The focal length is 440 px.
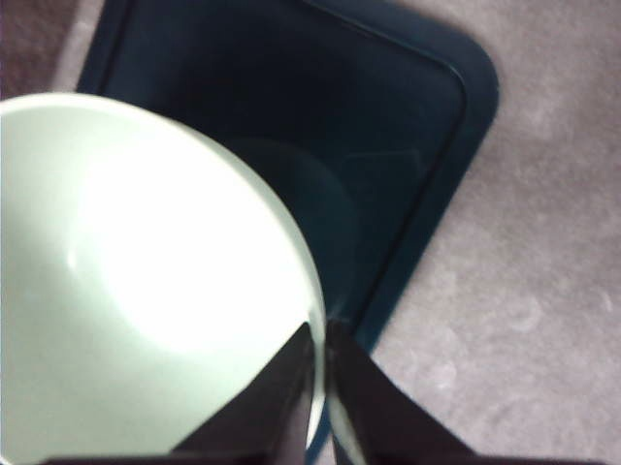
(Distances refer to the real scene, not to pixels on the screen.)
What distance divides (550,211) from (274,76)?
0.398 ft

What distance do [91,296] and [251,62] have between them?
11.0 cm

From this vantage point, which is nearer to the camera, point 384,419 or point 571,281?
point 384,419

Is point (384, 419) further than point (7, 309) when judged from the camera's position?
No

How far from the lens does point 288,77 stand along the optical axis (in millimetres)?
176

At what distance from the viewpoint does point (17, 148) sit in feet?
0.42

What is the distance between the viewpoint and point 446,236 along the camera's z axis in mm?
179

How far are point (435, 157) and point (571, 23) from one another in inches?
2.68

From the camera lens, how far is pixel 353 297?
184mm

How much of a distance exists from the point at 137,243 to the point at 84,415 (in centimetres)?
6.2

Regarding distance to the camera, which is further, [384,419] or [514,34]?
[514,34]

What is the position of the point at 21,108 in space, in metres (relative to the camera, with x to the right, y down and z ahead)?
(-0.075, -0.031, 0.111)

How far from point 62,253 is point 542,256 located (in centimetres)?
18.2

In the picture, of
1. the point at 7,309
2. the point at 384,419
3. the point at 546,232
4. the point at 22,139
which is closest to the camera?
the point at 384,419

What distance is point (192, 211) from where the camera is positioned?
15.3 centimetres

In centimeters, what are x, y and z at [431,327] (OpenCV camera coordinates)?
(4.7, 4.1, 18.5)

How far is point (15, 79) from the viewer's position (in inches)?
7.65

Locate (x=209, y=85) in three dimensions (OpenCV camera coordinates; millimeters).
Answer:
(-45, -60, 181)

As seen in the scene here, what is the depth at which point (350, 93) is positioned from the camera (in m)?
0.17

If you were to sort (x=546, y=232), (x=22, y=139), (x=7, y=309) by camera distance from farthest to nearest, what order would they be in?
1. (x=546, y=232)
2. (x=7, y=309)
3. (x=22, y=139)

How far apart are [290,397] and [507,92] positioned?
0.468 feet

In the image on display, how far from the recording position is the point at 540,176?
0.17 metres

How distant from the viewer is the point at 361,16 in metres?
0.17
